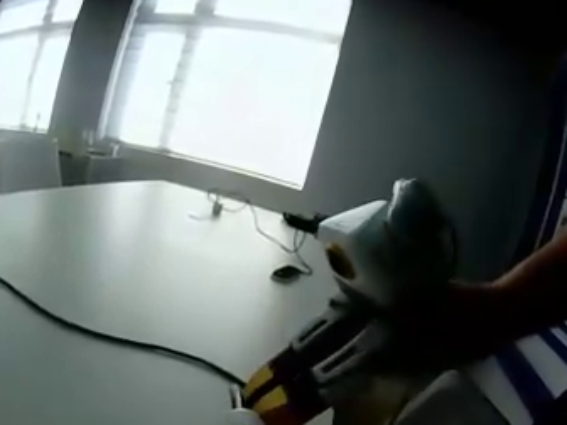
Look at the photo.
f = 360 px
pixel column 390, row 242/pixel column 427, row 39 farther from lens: Pixel column 427, row 39
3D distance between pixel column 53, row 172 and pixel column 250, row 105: 1.41 meters
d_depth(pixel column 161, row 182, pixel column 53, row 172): 0.33 meters
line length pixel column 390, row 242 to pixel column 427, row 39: 2.41 meters
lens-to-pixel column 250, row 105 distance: 2.50 meters
